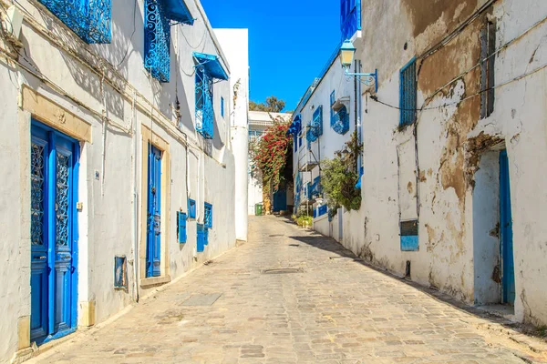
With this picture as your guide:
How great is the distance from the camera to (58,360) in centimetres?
463

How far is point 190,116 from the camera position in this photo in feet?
38.5

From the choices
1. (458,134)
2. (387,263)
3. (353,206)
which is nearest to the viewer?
(458,134)

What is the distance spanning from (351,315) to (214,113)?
986cm

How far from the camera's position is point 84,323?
5.82 metres

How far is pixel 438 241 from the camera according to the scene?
323 inches

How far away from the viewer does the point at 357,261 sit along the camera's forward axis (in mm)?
12484

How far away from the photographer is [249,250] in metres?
16.5

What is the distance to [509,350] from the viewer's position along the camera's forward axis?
4.77 metres

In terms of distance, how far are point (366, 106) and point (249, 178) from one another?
2195 cm

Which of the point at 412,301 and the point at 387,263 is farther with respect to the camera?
the point at 387,263

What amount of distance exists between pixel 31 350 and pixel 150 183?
462 cm

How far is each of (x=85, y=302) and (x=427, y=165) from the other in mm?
5992

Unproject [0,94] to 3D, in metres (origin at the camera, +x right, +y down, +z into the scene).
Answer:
(-2.31, -0.74, 4.14)

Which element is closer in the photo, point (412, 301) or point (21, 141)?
point (21, 141)

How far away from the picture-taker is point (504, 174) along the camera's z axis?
22.1 ft

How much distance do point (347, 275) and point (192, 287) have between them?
3.17 meters

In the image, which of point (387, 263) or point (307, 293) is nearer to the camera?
point (307, 293)

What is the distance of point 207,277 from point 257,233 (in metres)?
13.1

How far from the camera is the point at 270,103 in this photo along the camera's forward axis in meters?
47.3

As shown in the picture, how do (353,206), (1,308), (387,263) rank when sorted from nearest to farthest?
(1,308) → (387,263) → (353,206)

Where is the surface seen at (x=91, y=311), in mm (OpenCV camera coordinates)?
(-2194, 1567, 5910)

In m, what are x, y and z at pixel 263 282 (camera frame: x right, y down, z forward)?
(-0.20, 1.92, 9.36)
